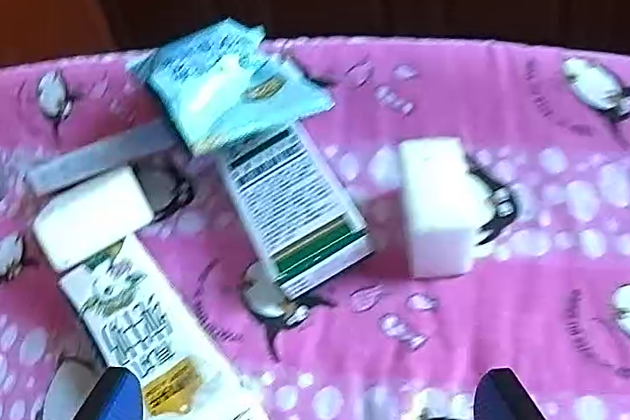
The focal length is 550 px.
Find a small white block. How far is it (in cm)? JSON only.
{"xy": [444, 213], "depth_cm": 24.1}
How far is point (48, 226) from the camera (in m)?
0.253
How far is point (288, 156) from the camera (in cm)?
29.1
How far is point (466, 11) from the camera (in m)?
1.080
